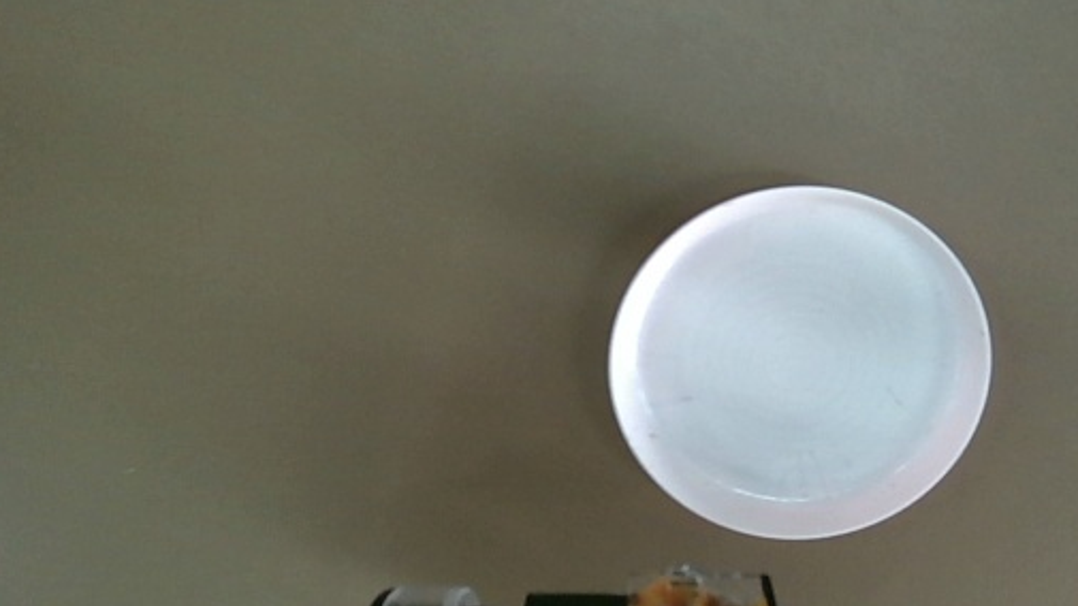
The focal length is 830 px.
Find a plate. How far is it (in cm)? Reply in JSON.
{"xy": [801, 333], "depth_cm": 41.6}
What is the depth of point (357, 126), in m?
0.40
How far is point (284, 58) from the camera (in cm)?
39.5
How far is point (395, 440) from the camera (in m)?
0.46
